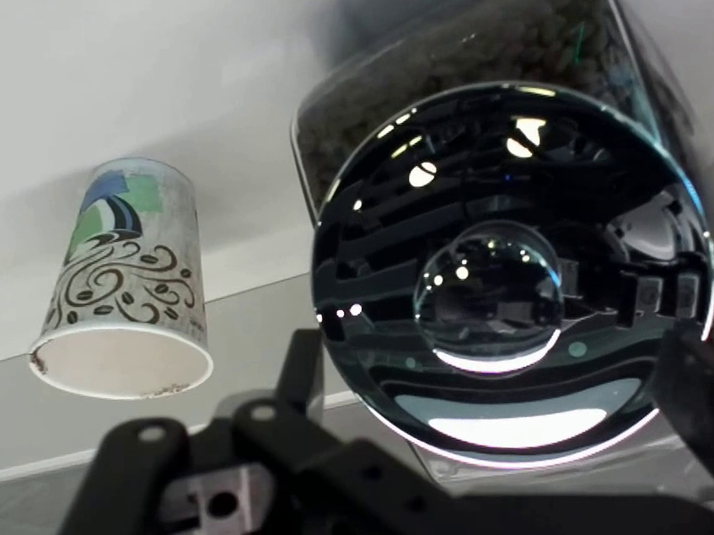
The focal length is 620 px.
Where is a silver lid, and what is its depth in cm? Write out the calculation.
Location: (514, 274)
Endpoints: (455, 89), (570, 453)
Apparent span = sqrt((570 - 455)^2 + (453 - 89)^2) = 382 px
Actual span: about 11.9 cm
Depth = focal length * actual span / apparent span = 620 * 11.9 / 382 = 19.3 cm
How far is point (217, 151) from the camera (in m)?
0.34
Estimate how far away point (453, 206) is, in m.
0.19
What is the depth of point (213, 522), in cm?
11.5
